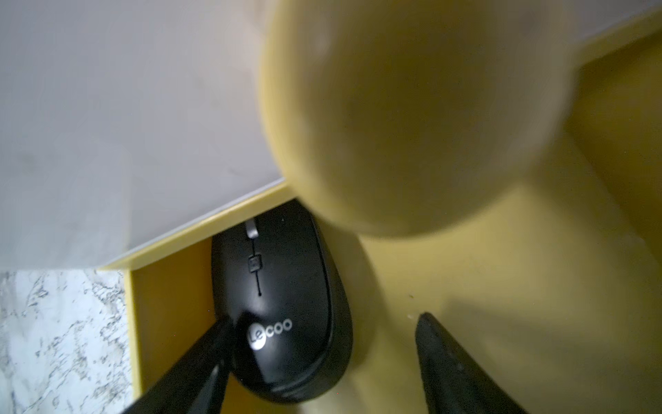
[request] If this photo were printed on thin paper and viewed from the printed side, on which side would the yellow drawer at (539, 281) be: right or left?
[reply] right
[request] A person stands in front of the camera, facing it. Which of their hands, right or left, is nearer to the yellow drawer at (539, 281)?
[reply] left
